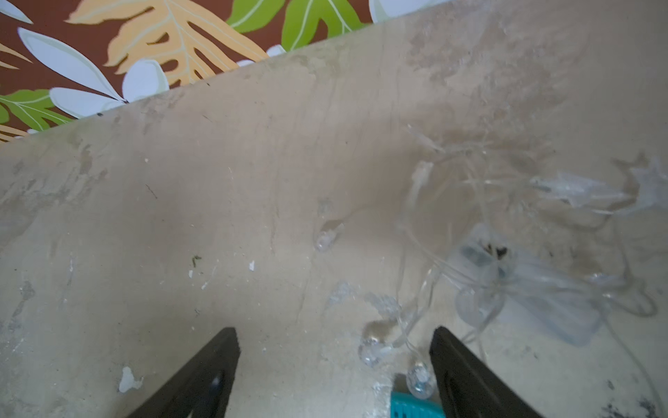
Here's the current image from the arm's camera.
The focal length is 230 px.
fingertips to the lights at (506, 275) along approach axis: 62 millimeters.
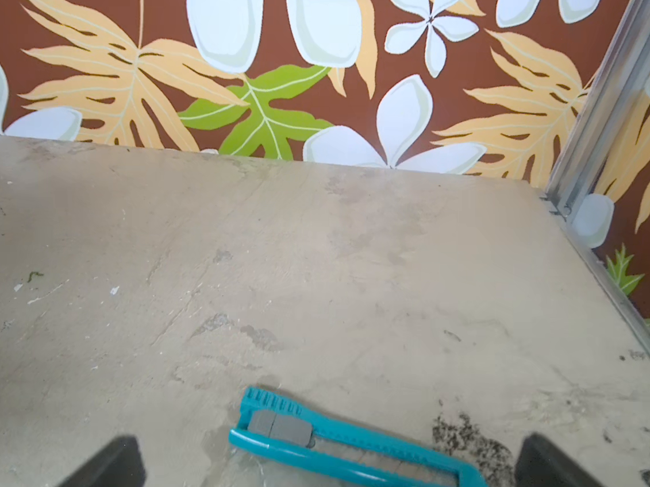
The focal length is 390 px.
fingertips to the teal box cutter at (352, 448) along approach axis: 83 millimeters.
